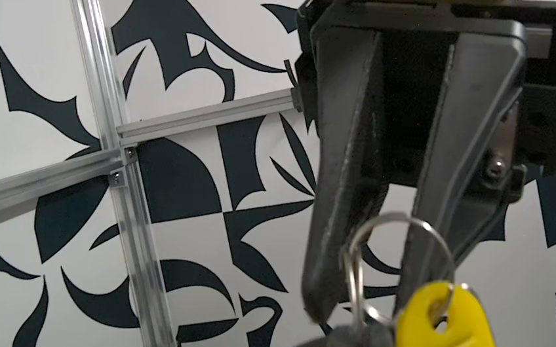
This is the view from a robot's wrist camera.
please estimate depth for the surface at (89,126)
Looks like 74.8 centimetres.
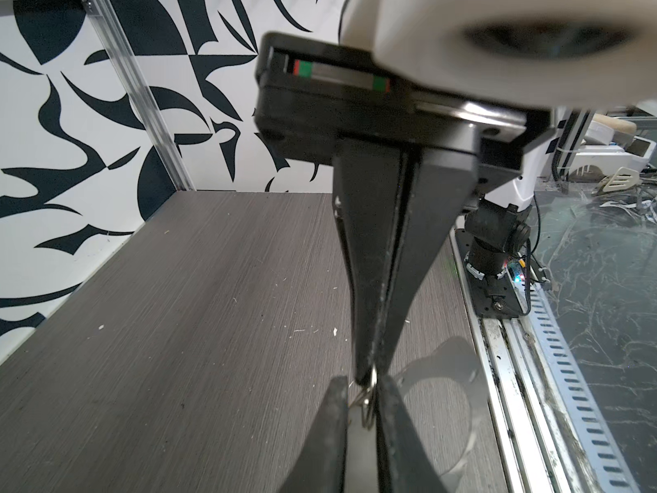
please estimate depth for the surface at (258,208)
Looks like 70.5 centimetres.
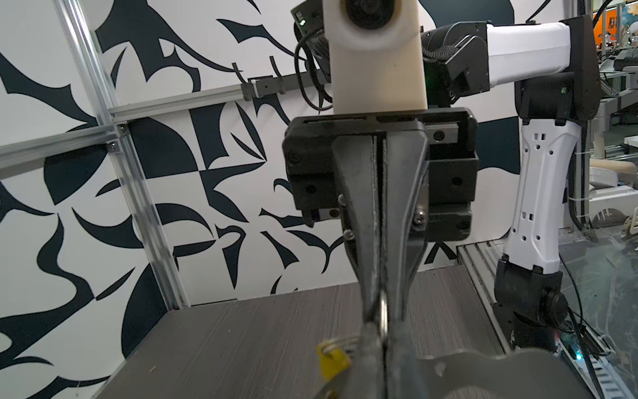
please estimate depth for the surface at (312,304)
Looks like 72.7 centimetres.
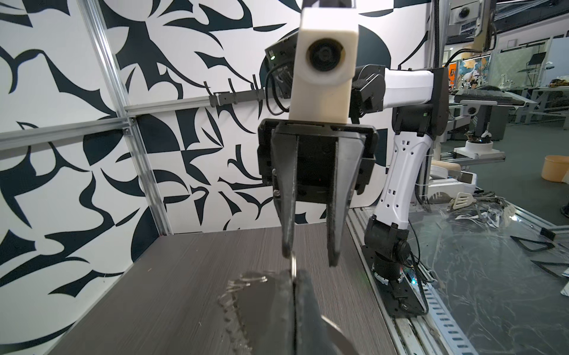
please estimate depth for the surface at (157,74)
Looks like 65.8 centimetres.
